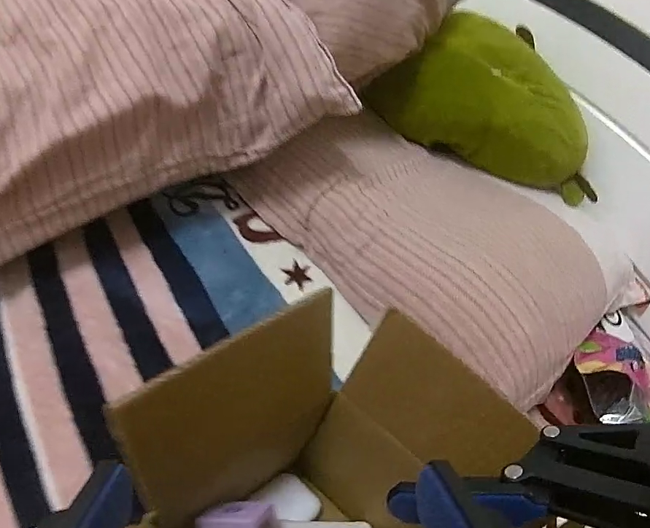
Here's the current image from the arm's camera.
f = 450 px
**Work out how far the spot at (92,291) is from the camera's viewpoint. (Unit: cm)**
38.8 cm

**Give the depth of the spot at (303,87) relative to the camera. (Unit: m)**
0.416 m

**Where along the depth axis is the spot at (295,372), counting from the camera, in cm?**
22.4 cm

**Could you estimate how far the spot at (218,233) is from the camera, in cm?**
49.1 cm

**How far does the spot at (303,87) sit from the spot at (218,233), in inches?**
7.4 in

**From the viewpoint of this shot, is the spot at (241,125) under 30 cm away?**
no

